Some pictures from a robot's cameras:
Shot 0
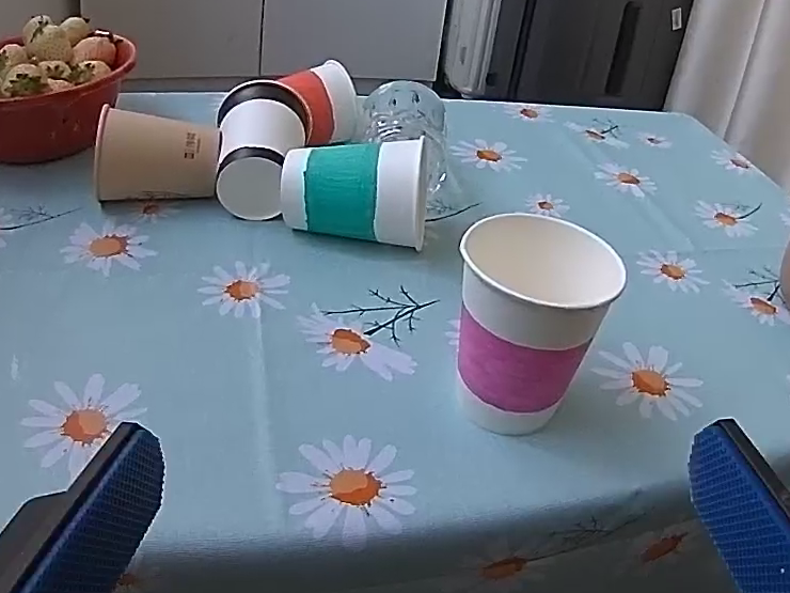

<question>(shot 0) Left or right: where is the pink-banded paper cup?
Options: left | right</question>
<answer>right</answer>
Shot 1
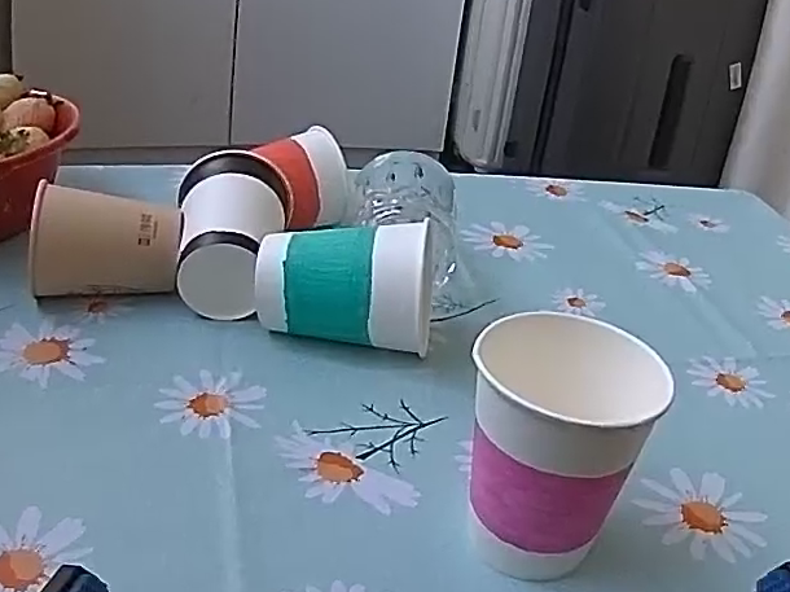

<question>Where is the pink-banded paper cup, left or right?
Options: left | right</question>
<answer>right</answer>
